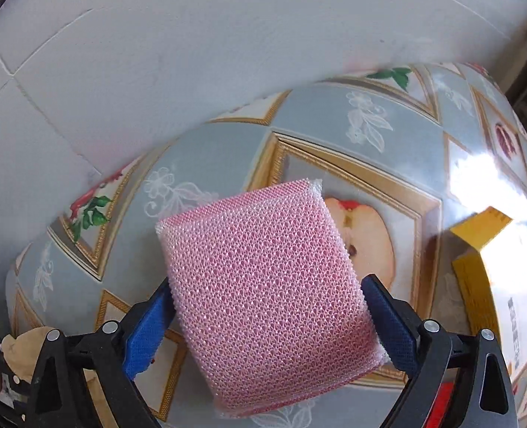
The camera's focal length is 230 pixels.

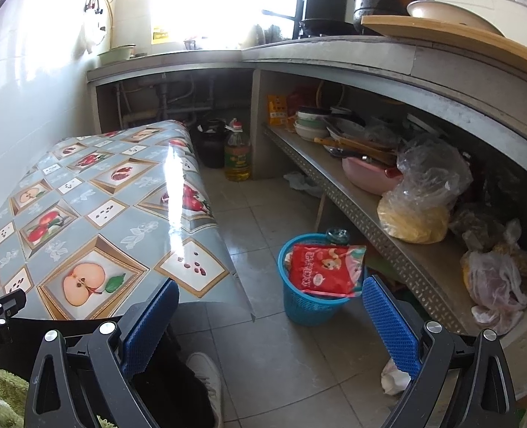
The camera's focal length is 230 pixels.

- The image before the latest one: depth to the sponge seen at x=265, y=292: 0.074 m
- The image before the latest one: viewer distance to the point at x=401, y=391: 0.078 m
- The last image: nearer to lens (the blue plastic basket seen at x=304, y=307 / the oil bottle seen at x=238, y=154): The blue plastic basket
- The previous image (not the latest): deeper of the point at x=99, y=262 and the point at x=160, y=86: The point at x=160, y=86
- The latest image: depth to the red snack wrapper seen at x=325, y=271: 0.562 m
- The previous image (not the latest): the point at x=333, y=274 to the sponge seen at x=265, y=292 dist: 0.024 m
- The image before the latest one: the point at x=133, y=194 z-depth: 0.118 m
